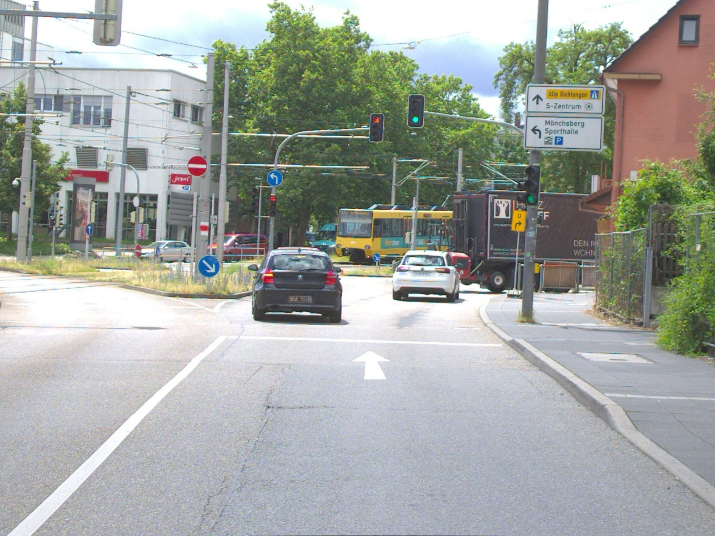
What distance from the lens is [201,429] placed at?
12.1 m

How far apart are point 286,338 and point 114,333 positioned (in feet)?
8.91

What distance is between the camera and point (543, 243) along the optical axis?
48947 mm

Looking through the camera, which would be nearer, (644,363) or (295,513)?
(295,513)

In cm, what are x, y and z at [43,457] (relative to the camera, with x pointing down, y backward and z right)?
(130, -1053, -216)

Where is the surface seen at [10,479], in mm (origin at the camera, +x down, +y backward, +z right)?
(1328, -9661, -2182)

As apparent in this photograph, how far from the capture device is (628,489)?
31.8 feet

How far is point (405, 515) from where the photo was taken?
8639mm

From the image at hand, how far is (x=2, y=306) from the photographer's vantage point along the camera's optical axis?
30.7 meters

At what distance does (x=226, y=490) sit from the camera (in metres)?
9.35

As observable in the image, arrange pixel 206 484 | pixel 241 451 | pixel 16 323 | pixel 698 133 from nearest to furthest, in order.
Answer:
pixel 206 484, pixel 241 451, pixel 16 323, pixel 698 133

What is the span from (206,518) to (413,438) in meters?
3.78

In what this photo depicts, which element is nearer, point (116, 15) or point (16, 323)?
point (16, 323)

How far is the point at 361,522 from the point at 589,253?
48567mm

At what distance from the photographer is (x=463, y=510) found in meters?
8.95

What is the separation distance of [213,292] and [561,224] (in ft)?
62.4

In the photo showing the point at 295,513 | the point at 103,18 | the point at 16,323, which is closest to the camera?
the point at 295,513

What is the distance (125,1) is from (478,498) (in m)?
21.9

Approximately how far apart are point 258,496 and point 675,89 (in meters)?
36.0

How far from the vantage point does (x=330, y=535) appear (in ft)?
26.4

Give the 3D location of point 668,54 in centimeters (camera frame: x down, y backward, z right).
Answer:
(-601, -4338, 883)

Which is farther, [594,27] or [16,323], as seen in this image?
[594,27]

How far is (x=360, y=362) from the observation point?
19.7 meters
